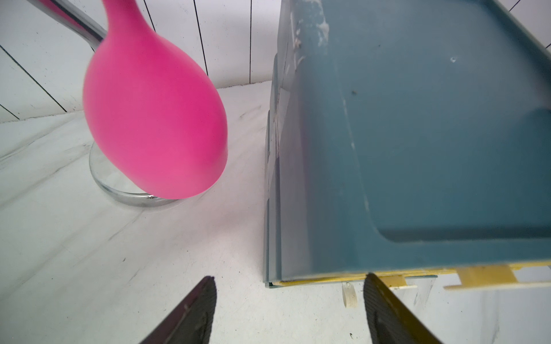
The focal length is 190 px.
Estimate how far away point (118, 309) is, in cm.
20.0
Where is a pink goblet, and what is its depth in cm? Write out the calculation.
Position in the image: (155, 119)
Endpoints: (100, 148), (192, 59)
Span in pixels = sqrt((192 - 100)^2 + (148 - 59)^2) = 128 px
True span: about 6.3 cm
Depth = focal length * true span / span in pixels = 190 * 6.3 / 128 = 9.4 cm
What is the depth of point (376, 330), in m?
0.085
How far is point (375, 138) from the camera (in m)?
0.070
